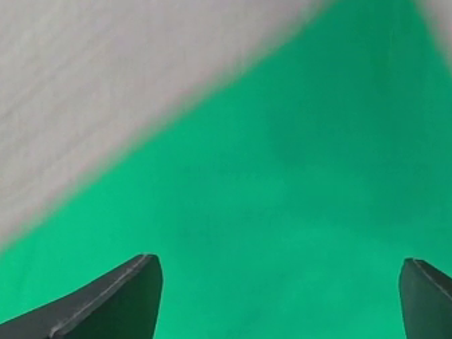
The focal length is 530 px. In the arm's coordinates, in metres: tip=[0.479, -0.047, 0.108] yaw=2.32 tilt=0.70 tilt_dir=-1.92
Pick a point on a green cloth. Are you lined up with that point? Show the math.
Green cloth: pixel (340, 162)
Going straight down, the gripper lands at: (350, 198)
Error right in the image ~ -0.006 m
Error up in the image ~ 0.016 m
Image right, in the arm's axes = (cos(yaw), sin(yaw)) = (cos(2.32), sin(2.32)) = (-0.681, 0.732)
Image up, in the arm's axes = (-sin(yaw), cos(yaw)) = (-0.732, -0.681)
Move = error right * image right + error up * image up = -0.006 * (-0.681, 0.732) + 0.016 * (-0.732, -0.681) = (-0.008, -0.015) m
Goal = tip + move = (0.479, -0.047) + (-0.008, -0.015) = (0.471, -0.062) m
Length of the move = sqrt((-0.008)**2 + (-0.015)**2) = 0.017 m
Lined up (within 0.02 m)? 0.017 < 0.02, so yes
